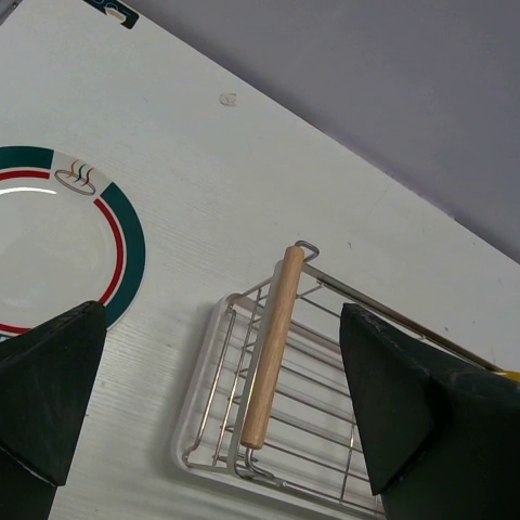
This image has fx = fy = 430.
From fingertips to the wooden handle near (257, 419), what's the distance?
Around 13.6 centimetres
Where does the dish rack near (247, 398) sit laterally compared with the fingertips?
Right by 1.3 centimetres
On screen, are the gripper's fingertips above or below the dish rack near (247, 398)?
Above
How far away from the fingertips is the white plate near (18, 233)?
Around 31.4 centimetres
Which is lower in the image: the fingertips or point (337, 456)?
Point (337, 456)
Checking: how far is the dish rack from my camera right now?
Around 27.3 centimetres
